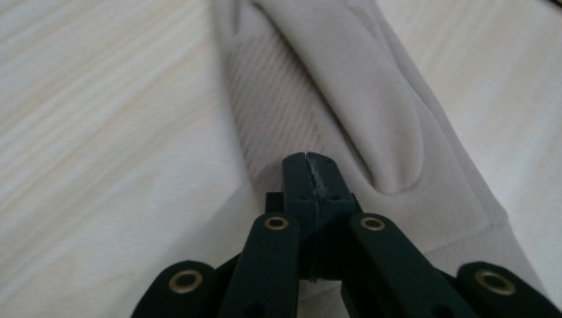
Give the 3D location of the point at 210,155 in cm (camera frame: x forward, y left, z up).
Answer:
(11.9, 2.9, 0.1)

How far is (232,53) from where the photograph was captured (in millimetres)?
134

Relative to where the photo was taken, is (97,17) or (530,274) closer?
(530,274)

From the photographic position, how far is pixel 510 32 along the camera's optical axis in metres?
0.151

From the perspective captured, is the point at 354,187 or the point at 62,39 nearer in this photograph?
the point at 354,187

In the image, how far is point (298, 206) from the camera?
7.5 centimetres

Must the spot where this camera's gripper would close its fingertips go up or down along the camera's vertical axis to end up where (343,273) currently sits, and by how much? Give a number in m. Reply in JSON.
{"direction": "down", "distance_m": 0.023}

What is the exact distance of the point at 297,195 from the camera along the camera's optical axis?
77mm

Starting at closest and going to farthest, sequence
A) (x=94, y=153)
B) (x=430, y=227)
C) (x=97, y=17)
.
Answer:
(x=430, y=227)
(x=94, y=153)
(x=97, y=17)

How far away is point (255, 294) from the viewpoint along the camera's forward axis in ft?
0.165

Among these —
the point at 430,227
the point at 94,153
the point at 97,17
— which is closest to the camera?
the point at 430,227

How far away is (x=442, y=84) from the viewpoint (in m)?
0.137

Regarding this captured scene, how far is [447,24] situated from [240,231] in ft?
0.485

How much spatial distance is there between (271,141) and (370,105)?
0.133 ft

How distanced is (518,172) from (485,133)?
22 mm

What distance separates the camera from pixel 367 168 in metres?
0.104

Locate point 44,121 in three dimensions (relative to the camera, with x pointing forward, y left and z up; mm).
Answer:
(120, 100, 16)

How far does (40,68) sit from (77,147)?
1.76 inches

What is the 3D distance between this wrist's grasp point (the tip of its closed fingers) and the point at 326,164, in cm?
2.2

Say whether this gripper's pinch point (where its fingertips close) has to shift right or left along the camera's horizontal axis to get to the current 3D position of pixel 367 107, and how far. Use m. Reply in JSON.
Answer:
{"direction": "right", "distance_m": 0.023}

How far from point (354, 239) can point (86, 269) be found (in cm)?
9.7

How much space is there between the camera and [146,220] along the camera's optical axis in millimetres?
109

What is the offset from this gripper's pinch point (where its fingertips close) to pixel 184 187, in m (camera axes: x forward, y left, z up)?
(0.000, 0.048, -0.004)

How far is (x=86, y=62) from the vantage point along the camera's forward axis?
0.426 feet

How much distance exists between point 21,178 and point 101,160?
0.030 metres

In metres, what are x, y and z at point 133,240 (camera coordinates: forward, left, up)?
(0.107, 0.055, -0.030)

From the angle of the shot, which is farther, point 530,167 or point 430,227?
point 530,167
